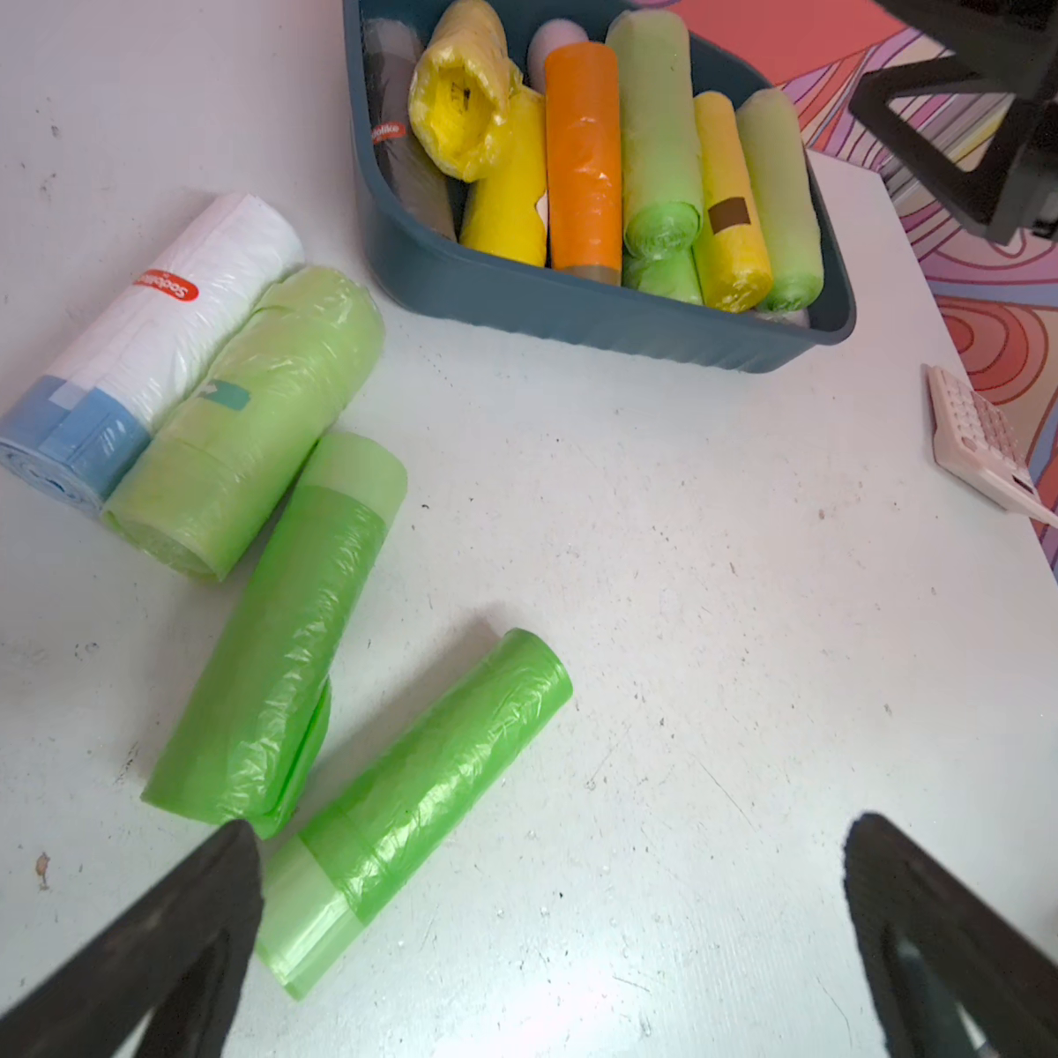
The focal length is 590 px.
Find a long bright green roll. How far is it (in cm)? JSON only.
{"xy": [645, 34], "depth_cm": 37.7}
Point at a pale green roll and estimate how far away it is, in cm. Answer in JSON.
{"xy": [675, 270], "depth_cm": 37.9}
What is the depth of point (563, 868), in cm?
27.9
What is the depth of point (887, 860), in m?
0.082
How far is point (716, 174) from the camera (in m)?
0.380
